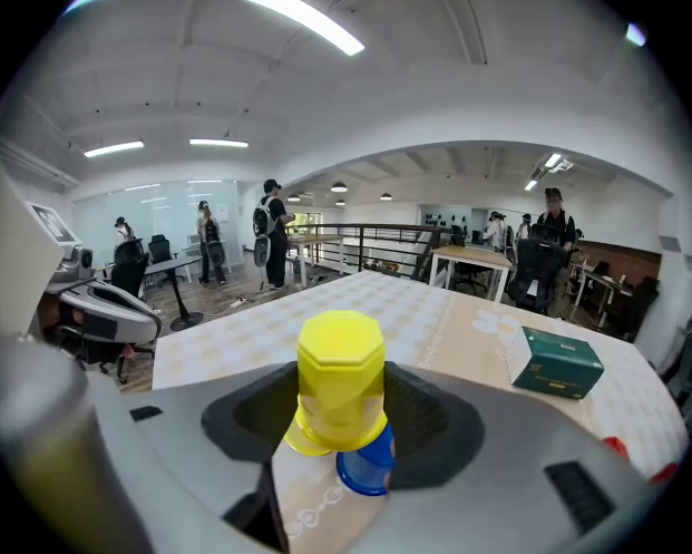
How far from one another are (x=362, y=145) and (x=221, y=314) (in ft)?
10.05

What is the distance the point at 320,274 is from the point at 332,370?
3.05 meters

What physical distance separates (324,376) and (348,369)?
0.01 metres

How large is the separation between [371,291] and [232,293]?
8.183 feet

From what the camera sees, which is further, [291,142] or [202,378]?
[291,142]

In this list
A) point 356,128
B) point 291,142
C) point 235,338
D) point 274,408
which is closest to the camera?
point 274,408

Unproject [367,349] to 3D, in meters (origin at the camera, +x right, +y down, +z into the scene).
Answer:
(0.010, 0.035, 0.077)

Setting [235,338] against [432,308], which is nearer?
[235,338]

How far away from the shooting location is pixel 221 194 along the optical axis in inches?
131.85

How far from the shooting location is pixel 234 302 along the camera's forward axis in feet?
6.46

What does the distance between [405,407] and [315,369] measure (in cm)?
4.7

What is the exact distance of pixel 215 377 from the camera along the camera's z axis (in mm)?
198

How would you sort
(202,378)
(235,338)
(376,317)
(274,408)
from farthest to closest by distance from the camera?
(376,317) > (235,338) > (202,378) > (274,408)

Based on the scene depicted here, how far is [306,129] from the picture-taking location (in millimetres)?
2850

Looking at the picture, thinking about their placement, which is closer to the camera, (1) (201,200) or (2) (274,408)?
(2) (274,408)

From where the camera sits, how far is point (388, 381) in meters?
0.08

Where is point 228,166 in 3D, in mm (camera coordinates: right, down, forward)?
(-2802, -2698, 3175)

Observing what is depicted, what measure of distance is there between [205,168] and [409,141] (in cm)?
422.9

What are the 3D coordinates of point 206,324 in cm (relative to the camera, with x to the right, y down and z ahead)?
(-33.3, 11.2, 32.4)

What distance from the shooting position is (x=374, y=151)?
2.14 m

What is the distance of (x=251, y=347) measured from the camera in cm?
27.7

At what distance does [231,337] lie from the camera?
11.66 inches

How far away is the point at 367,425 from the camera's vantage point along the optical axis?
8.4 centimetres
